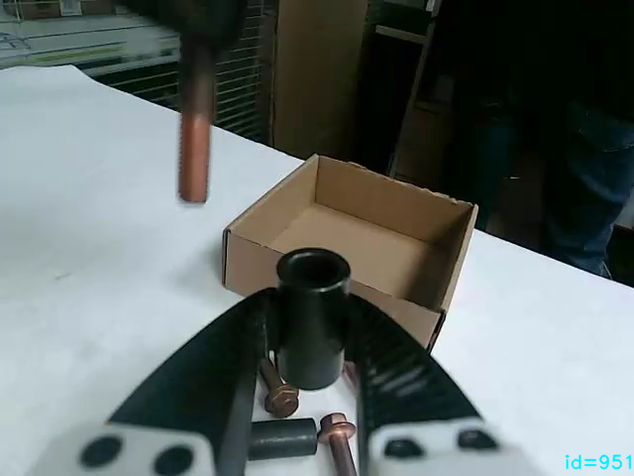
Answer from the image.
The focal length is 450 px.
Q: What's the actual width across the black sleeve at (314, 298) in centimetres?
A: 2 centimetres.
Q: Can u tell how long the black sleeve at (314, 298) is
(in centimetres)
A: 4 centimetres.
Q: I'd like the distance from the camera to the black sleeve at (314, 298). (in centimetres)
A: 12 centimetres.
